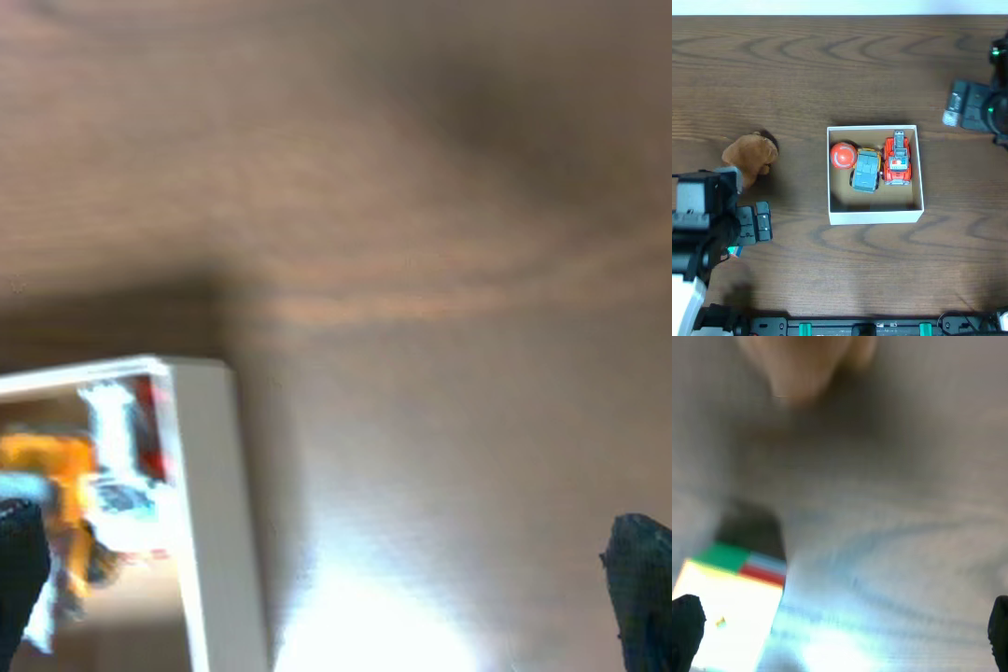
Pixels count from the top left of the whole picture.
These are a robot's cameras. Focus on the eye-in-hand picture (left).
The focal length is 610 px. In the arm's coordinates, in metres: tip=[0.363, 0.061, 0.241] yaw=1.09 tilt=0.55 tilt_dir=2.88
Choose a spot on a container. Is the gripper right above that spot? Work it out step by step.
Container: at (211, 504)
Going straight down, the gripper lands at: (380, 442)
Error right in the picture ≈ -0.076 m
Error up in the picture ≈ -0.026 m
Picture right, in the arm's axes = (cos(yaw), sin(yaw)) = (cos(1.09), sin(1.09)) = (0.462, 0.887)
Picture up, in the arm's axes = (-sin(yaw), cos(yaw)) = (-0.887, 0.462)
Move = error right × picture right + error up × picture up = -0.076 × (0.462, 0.887) + (-0.026) × (-0.887, 0.462) = (-0.012, -0.079) m
New position = tip + move = (0.363, 0.061) + (-0.012, -0.079) = (0.351, -0.018) m
Length of the move = √((-0.012)² + (-0.079)²) = 0.080 m
Lined up (within 0.02 m)? 0.080 ≥ 0.02, so no
